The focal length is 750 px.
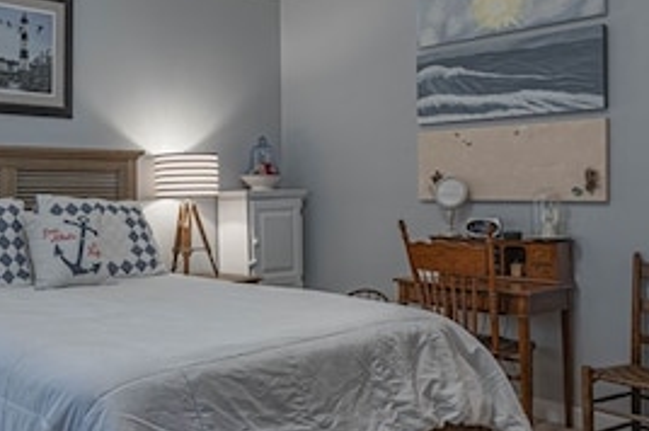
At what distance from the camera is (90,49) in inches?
159

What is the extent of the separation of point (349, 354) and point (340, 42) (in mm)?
3099

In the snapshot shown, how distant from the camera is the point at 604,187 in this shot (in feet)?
13.1

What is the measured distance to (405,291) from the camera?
4.17 metres

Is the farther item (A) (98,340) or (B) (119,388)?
(A) (98,340)

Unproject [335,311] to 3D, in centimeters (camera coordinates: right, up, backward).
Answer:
(2, -32, -258)

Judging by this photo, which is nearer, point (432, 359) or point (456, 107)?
point (432, 359)

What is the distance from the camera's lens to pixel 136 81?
14.1ft

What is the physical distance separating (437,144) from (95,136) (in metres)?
1.93

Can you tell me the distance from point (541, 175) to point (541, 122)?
269 millimetres

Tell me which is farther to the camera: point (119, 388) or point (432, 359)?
point (432, 359)

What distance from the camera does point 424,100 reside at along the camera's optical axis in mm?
4511

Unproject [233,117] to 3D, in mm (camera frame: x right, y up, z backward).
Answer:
(-616, 653, -4948)

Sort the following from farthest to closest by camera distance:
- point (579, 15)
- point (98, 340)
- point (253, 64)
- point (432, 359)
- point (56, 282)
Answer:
point (253, 64), point (579, 15), point (56, 282), point (432, 359), point (98, 340)

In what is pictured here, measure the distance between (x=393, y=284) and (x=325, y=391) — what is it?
265 cm

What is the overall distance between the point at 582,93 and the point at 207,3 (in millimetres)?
2222

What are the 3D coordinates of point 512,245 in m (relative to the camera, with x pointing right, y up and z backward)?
(0.87, -0.14, -3.99)

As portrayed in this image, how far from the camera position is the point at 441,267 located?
396cm

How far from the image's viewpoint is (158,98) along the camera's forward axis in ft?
14.6

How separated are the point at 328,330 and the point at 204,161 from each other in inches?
88.1

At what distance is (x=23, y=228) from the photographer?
128 inches

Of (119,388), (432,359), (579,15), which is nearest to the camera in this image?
(119,388)

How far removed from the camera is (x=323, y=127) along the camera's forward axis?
5.06m
